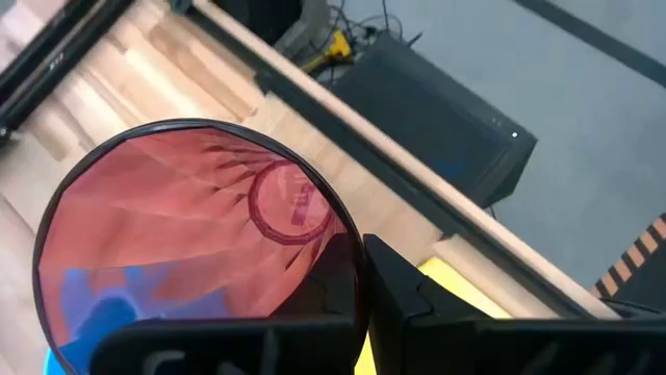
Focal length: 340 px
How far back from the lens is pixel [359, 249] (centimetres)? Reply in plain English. Pixel [359, 249] sits 9.3 centimetres from the camera.
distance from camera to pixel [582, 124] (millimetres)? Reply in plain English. Looking through the camera, pixel [582, 124] is about 1367 millimetres away.
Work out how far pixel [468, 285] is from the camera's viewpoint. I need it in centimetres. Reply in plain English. Pixel [468, 285] lies at roughly 38.0 centimetres from the camera.
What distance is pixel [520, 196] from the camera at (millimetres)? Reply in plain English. From where the picture was taken, pixel [520, 196] is about 1355 millimetres away.
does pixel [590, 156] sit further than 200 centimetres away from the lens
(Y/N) N
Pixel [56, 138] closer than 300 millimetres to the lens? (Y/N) N
